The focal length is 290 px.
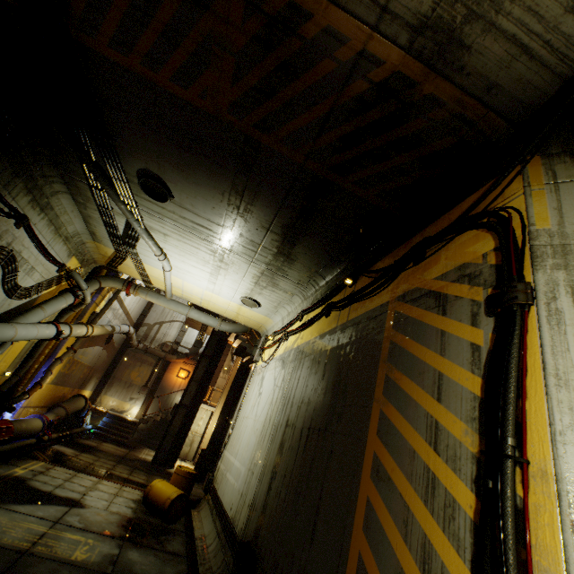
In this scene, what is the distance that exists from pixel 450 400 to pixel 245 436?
794cm

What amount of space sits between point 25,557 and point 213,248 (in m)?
7.18

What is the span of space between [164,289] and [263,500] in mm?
9763

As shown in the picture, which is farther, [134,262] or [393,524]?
[134,262]

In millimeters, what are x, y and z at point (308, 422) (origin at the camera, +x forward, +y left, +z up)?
(5457, -401, -2584)

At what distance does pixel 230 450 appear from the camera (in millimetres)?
10258

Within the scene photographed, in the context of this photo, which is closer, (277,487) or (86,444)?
(277,487)

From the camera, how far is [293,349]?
838cm

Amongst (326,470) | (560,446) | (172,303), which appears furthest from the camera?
(172,303)

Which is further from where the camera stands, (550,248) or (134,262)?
(134,262)

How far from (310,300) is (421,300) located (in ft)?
16.6

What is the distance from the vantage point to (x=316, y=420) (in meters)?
5.20

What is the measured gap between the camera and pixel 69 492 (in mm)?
7961

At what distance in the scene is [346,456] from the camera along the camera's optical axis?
12.9ft

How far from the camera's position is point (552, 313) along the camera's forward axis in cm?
232

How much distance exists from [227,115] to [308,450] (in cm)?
582

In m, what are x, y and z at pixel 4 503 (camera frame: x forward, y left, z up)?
(6.25, 6.17, -4.72)

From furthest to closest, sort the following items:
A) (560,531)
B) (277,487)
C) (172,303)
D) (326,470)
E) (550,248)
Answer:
(172,303)
(277,487)
(326,470)
(550,248)
(560,531)

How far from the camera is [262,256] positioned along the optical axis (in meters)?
8.08

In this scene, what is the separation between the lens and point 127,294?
43.1 ft

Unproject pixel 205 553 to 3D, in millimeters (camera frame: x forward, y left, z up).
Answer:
(7102, 2008, -6602)

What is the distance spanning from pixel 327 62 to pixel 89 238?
10.6m

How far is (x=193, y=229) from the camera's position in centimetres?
799
